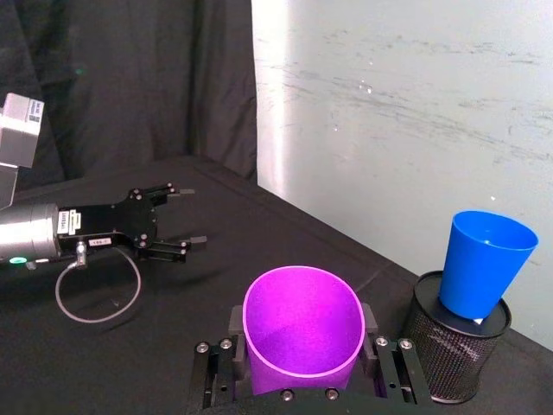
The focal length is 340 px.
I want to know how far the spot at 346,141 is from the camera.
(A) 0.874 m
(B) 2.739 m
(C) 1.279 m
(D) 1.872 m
(A) 0.874 m
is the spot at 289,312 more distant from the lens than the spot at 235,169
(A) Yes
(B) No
(B) No
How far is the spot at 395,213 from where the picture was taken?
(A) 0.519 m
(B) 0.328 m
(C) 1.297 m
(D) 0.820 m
(D) 0.820 m
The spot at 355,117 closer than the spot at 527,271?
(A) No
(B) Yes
(A) No
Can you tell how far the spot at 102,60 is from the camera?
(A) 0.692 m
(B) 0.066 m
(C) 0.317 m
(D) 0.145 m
(A) 0.692 m
